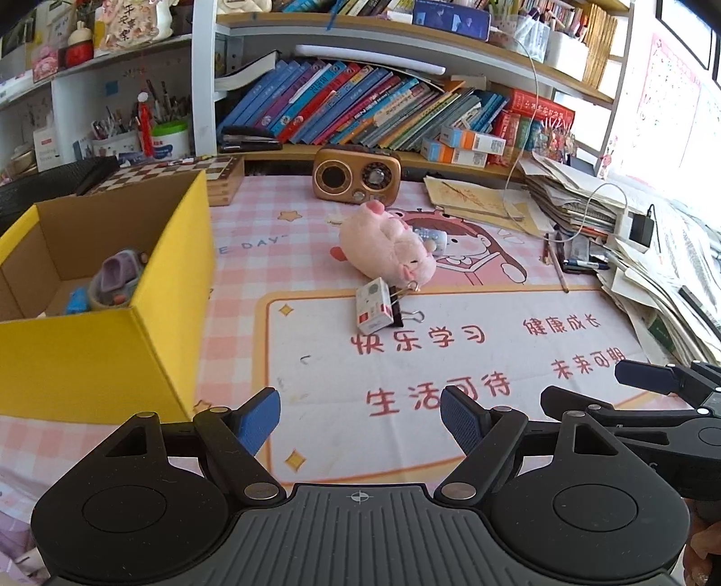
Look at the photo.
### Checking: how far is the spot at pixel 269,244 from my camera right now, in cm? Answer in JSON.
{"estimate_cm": 41.1}

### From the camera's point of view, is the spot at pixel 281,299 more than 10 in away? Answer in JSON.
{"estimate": true}

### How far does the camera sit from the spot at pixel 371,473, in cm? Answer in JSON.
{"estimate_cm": 21.5}

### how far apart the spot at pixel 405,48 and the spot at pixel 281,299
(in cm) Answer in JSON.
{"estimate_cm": 63.7}

